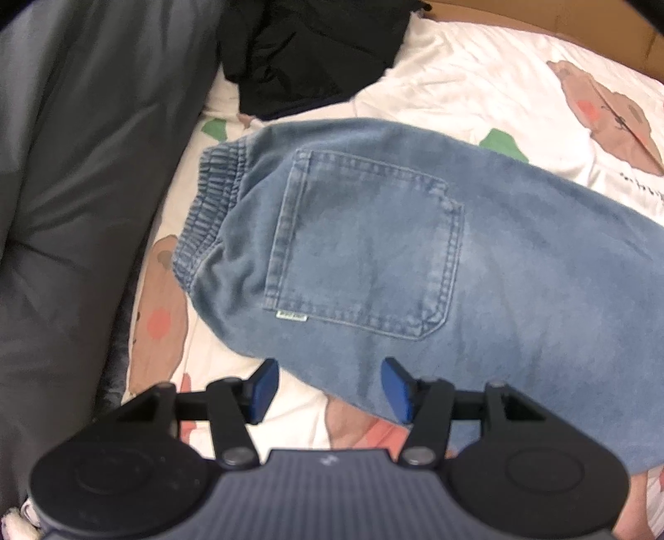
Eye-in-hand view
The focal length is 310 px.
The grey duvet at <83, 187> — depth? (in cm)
I'd estimate 27.6 centimeters.
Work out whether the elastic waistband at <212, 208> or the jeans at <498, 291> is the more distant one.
The elastic waistband sits farther back.
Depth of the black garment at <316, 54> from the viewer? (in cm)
Depth: 30.7 centimeters.
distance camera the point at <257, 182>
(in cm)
I'd say 27.8 centimeters.
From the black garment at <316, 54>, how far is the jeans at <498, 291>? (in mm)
The distance is about 352 millimeters.
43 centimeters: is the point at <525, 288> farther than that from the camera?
No.
